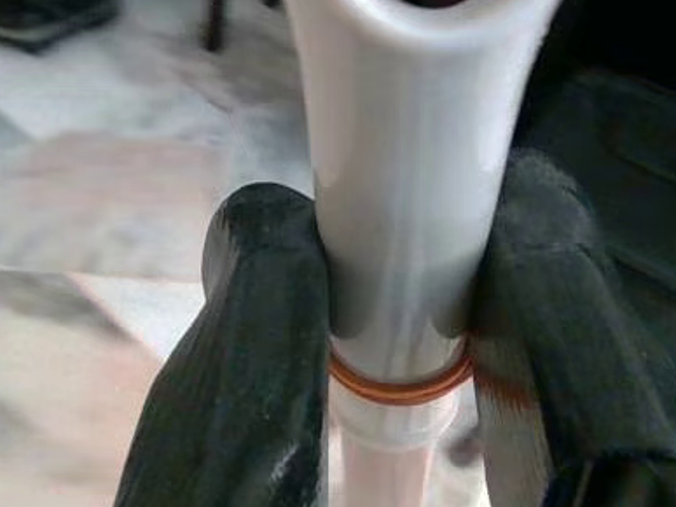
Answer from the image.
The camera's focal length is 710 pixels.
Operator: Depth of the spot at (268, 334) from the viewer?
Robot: 2.7 inches.
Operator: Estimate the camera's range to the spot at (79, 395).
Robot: 34.3 inches.
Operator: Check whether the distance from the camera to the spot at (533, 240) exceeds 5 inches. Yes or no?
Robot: No.
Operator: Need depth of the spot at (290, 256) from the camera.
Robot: 3.2 inches.
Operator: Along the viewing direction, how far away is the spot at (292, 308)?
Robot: 2.9 inches.
